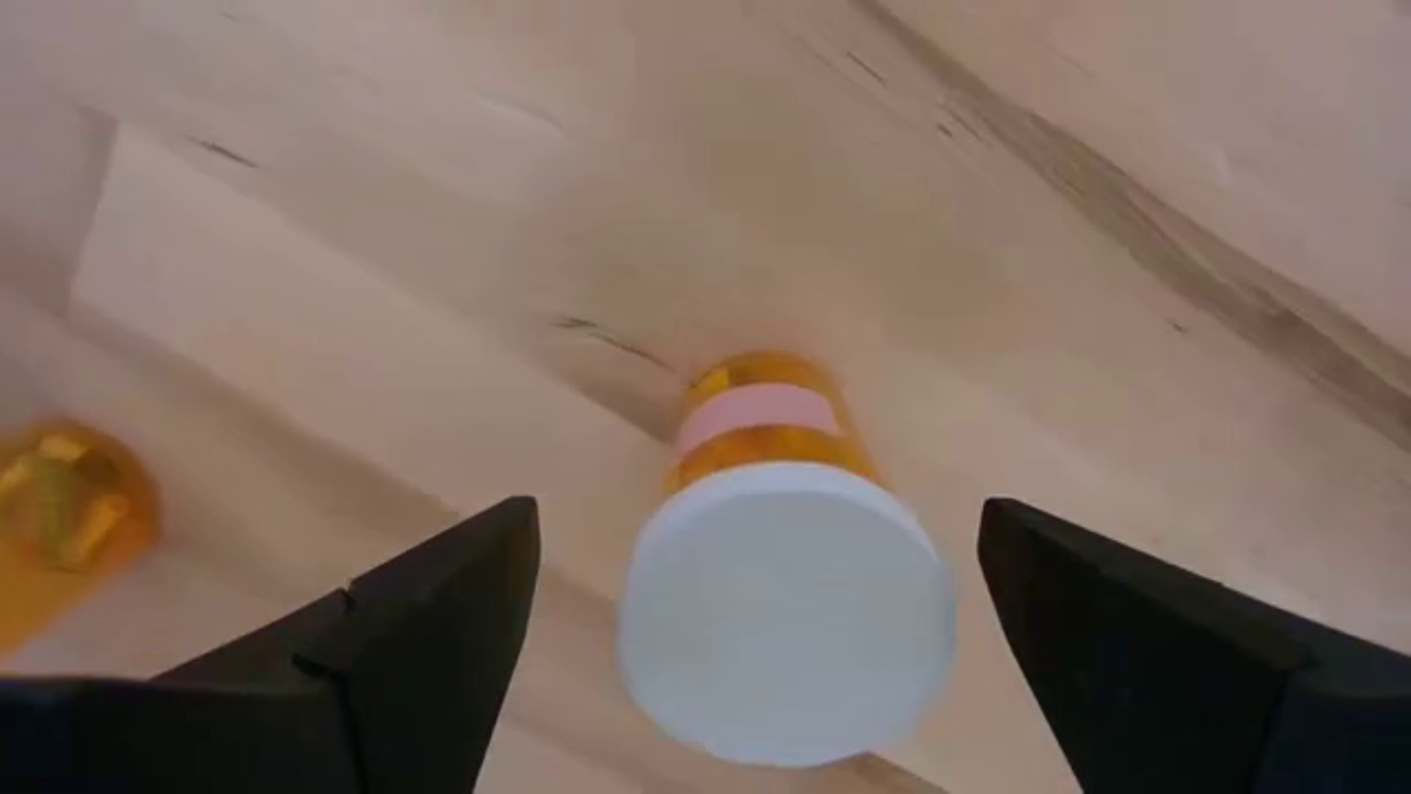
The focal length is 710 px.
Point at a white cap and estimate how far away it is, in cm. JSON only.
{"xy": [785, 640], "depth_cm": 9.1}
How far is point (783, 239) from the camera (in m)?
0.14
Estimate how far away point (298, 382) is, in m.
0.15
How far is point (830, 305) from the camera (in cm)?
14.2
